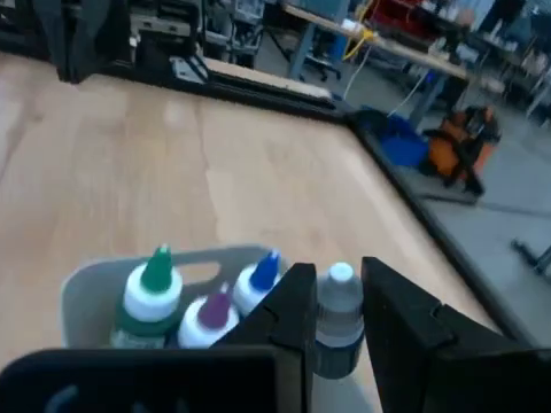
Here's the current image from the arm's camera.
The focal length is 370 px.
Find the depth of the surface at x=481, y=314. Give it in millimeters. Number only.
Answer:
418
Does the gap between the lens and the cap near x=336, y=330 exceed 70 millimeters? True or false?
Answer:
True
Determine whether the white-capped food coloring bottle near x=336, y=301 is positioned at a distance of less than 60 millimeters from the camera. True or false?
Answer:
False
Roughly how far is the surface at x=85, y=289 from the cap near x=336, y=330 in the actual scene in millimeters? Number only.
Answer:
161
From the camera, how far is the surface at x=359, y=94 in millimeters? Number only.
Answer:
3299
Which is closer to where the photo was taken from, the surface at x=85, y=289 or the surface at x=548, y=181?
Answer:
surface at x=85, y=289
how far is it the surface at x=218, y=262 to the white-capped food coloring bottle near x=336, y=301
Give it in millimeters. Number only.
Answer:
170
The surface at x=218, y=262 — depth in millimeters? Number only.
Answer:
258
